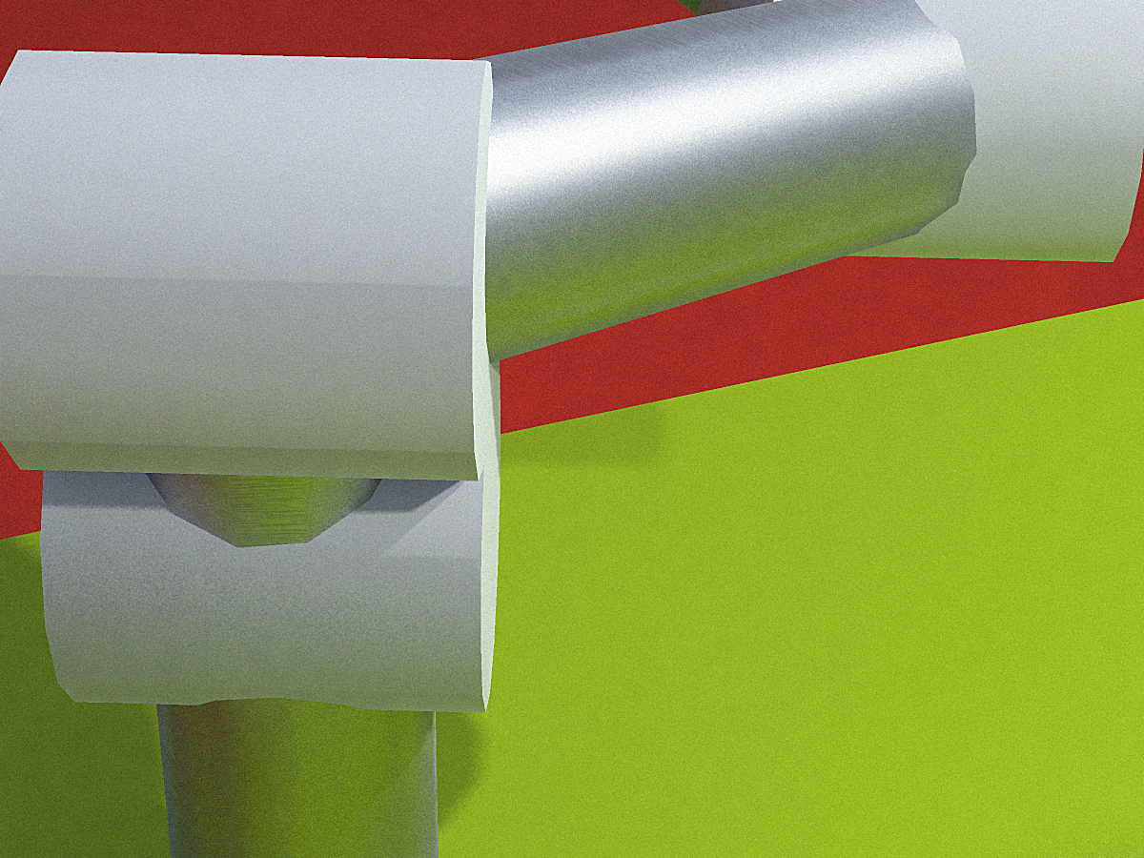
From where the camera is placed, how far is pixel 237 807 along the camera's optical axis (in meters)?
0.642

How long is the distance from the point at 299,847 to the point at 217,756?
0.034 m

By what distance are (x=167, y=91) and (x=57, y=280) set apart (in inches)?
1.92

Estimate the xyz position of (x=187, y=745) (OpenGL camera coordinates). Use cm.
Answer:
(-9.9, -8.1, -64.1)

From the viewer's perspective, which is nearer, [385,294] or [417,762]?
[385,294]

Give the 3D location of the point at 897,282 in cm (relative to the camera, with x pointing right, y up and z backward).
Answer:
(33.3, 15.0, -255.1)

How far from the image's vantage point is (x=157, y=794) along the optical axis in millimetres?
838

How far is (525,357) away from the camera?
95.02 inches

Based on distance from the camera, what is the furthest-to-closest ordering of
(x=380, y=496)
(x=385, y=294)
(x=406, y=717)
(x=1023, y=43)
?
1. (x=1023, y=43)
2. (x=406, y=717)
3. (x=380, y=496)
4. (x=385, y=294)

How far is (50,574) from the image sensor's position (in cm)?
59.0

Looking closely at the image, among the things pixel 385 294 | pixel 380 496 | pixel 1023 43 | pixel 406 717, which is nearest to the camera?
pixel 385 294

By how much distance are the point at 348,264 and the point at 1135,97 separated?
0.886 feet

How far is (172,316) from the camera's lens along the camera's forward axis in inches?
20.66

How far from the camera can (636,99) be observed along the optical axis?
0.610 meters

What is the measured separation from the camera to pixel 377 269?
0.521 m

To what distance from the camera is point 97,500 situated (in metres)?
0.588

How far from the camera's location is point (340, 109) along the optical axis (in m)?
0.533

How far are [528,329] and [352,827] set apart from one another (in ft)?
0.477

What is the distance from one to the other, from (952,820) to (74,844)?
0.291 metres

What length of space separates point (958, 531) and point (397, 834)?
37.9 cm

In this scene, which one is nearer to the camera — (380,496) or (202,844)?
(380,496)

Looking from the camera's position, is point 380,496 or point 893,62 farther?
point 893,62

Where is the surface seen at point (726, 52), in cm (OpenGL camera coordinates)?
(4.0, 9.7, -64.0)
